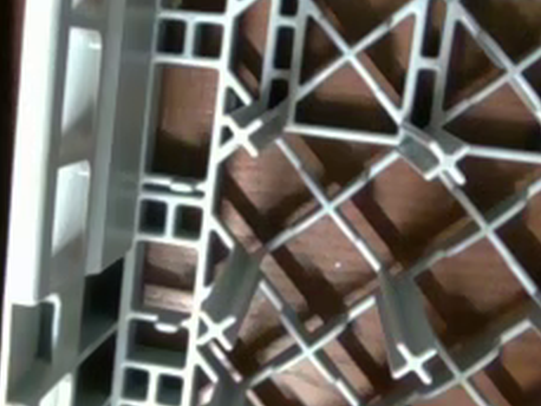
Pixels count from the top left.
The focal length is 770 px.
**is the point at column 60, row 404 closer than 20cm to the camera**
nope

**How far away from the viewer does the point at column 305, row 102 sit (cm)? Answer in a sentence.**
The point at column 305, row 102 sits about 28.1cm away.

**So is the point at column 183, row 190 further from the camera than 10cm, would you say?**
yep

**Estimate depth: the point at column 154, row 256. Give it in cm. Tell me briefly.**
About 30.1cm from the camera.

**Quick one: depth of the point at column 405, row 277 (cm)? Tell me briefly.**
Around 27.4cm.

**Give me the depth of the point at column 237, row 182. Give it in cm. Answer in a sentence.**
The depth is 29.5cm.

